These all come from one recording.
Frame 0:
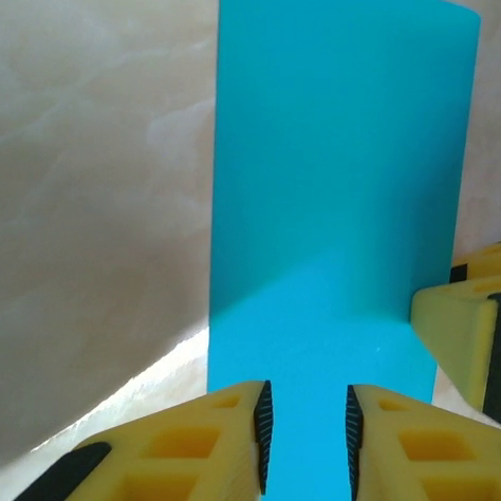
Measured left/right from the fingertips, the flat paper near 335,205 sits 0.8 centimeters right.
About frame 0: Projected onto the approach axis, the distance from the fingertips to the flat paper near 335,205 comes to 5.6 centimeters.
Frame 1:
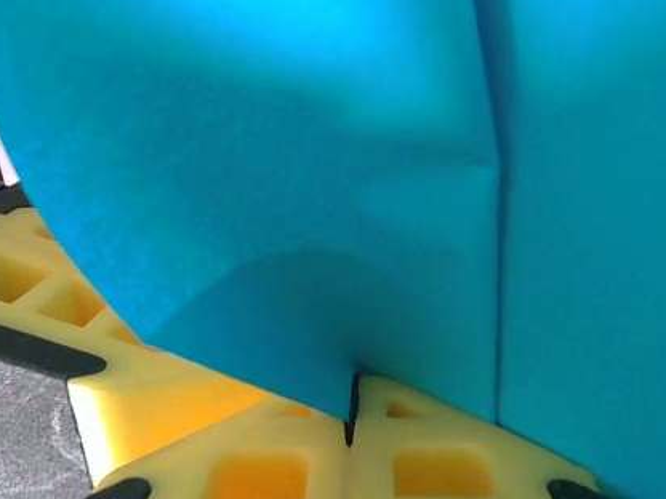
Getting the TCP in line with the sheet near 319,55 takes 0.4 centimeters left and 5.6 centimeters up.
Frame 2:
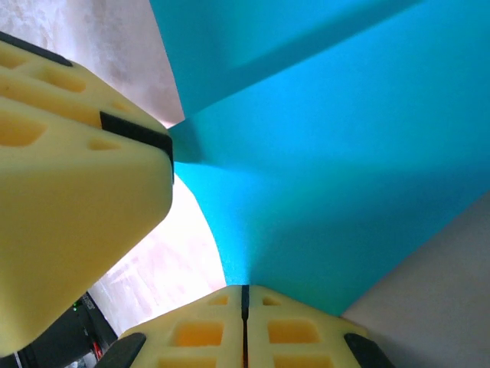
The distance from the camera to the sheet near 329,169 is 6.1 centimeters.
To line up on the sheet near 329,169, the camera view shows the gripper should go up.
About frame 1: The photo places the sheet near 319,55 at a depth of 6.2 centimeters.
